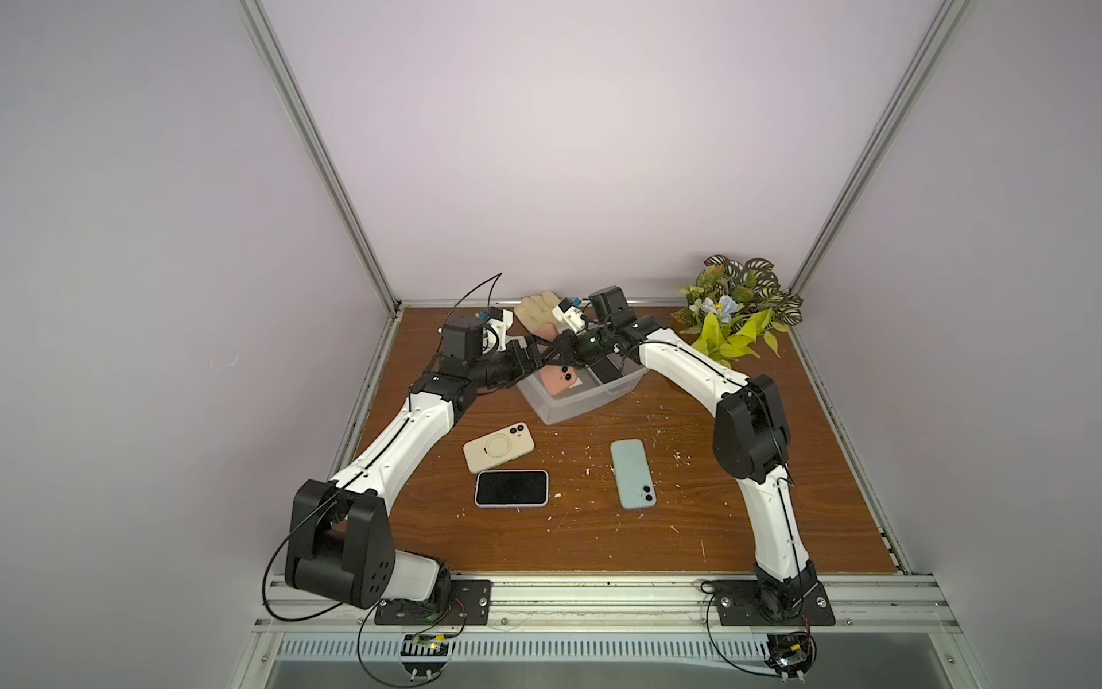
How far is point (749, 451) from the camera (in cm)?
56.7
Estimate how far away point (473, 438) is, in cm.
96.0
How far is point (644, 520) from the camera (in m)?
0.85
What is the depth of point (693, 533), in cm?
83.1
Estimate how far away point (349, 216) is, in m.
1.01
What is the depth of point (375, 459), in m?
0.48
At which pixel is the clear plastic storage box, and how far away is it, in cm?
(589, 390), 88.5 cm
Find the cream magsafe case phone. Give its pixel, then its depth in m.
(489, 452), 0.935 m
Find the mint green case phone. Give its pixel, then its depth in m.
(634, 473), 0.904 m
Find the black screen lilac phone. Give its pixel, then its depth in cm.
(495, 489), 89.1 cm
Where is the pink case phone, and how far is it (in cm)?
(557, 378), 85.5 cm
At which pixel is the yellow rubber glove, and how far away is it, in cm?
(535, 314), 119.9 cm
